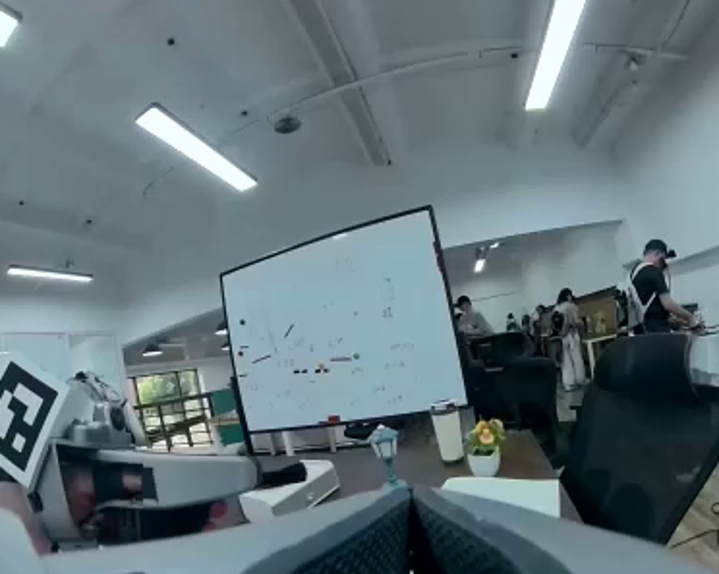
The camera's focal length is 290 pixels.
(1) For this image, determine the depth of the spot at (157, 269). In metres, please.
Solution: That's 4.42 m.
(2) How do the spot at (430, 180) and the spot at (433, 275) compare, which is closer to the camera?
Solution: Looks like the spot at (433, 275).
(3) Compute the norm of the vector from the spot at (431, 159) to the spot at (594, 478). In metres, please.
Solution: Looks like 3.66 m.
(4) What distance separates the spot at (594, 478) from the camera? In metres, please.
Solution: 0.53 m or so.
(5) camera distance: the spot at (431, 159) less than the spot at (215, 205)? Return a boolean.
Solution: true
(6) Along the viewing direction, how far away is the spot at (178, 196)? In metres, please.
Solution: It's roughly 4.10 m from the lens.
